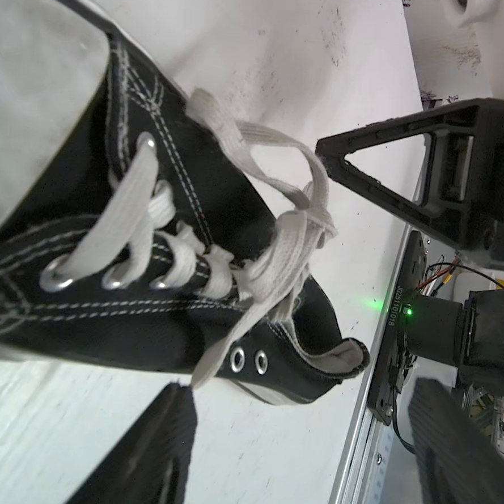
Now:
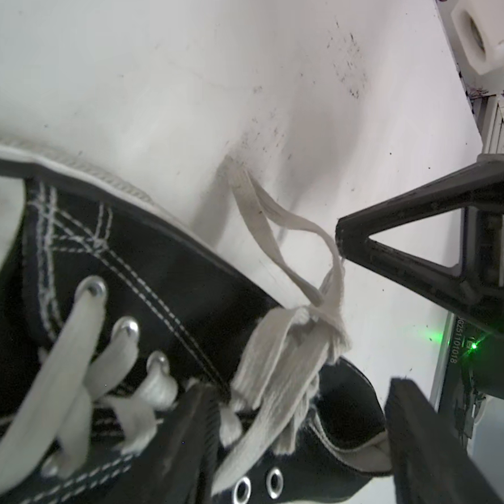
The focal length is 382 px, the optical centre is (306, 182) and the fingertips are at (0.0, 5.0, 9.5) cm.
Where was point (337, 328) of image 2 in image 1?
[324, 224]
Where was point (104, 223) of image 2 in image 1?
[158, 92]
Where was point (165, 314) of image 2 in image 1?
[190, 192]
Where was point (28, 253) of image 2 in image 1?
[112, 89]
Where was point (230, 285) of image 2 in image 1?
[236, 181]
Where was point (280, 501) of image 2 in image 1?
[264, 381]
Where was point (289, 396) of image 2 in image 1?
[290, 272]
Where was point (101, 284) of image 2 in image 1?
[153, 142]
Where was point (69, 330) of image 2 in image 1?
[137, 165]
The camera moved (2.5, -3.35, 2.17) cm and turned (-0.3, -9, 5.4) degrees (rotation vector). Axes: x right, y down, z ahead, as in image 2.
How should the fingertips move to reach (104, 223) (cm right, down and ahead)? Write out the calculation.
Match in image 1: (158, 92)
Lens distortion: small
Corrected for the turn = (158, 92) rotated by (0.3, 9, -5.4) degrees = (216, 105)
Parallax in y = 105 − 223 = -118 px
Pixels from centre = 105 − 182 = -77 px
Depth = (focal length × move down − pixels from centre × move ahead) ÷ parallax = (382 × (-3.35) − (-77) × 2.17) ÷ (-118) = (-1279.7 − (-167.09)) ÷ (-118) = -1112.61 ÷ (-118) = 9.4 cm
Right of the camera = (x − centre x) × depth ÷ focal length = (104 − 306) × 9.4 ÷ 382 = -5.0 cm
Down from the camera = (y − centre y) × depth ÷ focal length = (223 − 182) × 9.4 ÷ 382 = 1.0 cm
Offset = (right, down, depth) − fingertips = (-5.0, 1.0, 9.4) − (0.0, 5.0, 9.5) = (-5.0, -4.0, -0.1) cm
Would closing now pinch that exact spot? no
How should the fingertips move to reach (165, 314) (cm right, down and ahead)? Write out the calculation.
Match in image 1: (190, 192)
Lens distortion: small
Corrected for the turn = (190, 192) rotated by (0.3, 9, -5.4) degrees = (254, 197)
Parallax in y = 197 − 314 = -117 px
Pixels from centre = 197 − 182 = 15 px
Depth = (focal length × move down − pixels from centre × move ahead) ÷ parallax = (382 × (-3.35) − 15 × 2.17) ÷ (-117) = (-1279.7 − 32.55) ÷ (-117) = -1312.25 ÷ (-117) = 11.2 cm
Right of the camera ≈ -4.1 cm
Down from the camera ≈ 3.6 cm
Offset = (right, down, depth) − fingertips = (-4.1, 3.6, 11.2) − (0.0, 5.0, 9.5) = (-4.1, -1.4, 1.7) cm
Would closing now pinch that exact spot? no
